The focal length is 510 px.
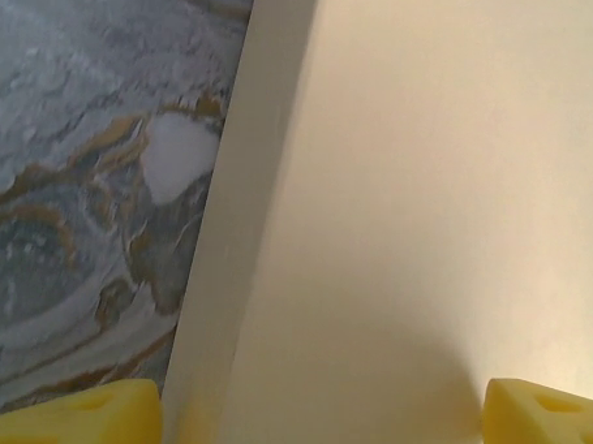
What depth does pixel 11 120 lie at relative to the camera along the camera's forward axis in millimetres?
96

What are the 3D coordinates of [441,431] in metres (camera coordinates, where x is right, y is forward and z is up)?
(0.026, 0.092, -0.038)

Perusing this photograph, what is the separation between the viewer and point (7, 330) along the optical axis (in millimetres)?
98

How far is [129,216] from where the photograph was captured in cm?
10.7

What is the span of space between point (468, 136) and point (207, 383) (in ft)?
0.208

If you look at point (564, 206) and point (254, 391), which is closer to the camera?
point (254, 391)

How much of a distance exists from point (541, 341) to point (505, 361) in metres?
0.010

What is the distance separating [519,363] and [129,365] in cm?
8.0

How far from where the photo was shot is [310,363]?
0.267 feet

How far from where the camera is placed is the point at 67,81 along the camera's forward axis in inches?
3.93

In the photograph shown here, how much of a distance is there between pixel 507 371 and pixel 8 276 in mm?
97

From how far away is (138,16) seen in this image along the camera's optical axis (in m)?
0.105

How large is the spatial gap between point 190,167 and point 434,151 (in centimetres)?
5.3

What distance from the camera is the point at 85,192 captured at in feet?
0.337

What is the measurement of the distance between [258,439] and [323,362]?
1.5 cm

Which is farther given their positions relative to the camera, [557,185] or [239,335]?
[557,185]

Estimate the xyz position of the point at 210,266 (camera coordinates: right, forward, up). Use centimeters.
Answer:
(-1.7, 10.0, -0.9)

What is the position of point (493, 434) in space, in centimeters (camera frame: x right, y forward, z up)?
(3.4, 8.8, -3.7)

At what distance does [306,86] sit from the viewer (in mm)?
81

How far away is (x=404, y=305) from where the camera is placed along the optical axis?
88 millimetres
